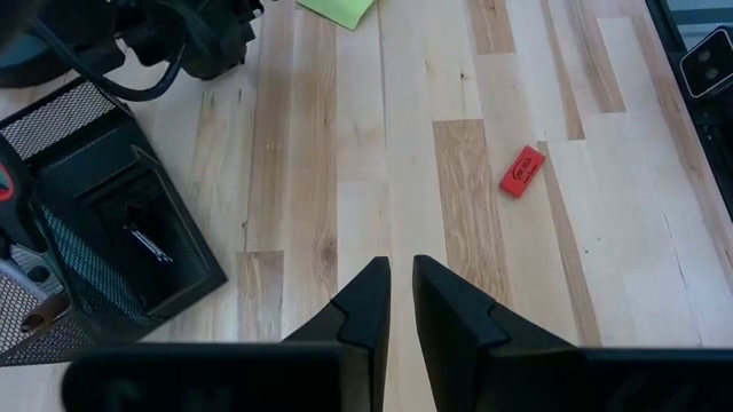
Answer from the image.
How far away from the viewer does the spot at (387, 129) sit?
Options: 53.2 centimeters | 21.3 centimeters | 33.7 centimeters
33.7 centimeters
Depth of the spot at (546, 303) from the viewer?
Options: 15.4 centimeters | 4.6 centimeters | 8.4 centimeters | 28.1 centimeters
28.1 centimeters
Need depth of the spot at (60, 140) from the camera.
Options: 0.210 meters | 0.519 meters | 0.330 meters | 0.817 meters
0.330 meters
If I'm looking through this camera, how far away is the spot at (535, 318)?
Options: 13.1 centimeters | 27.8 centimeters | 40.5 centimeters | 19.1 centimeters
27.8 centimeters
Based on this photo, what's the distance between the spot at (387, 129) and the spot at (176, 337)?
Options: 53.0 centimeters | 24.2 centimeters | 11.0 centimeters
24.2 centimeters
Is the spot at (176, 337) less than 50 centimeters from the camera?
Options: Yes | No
Yes
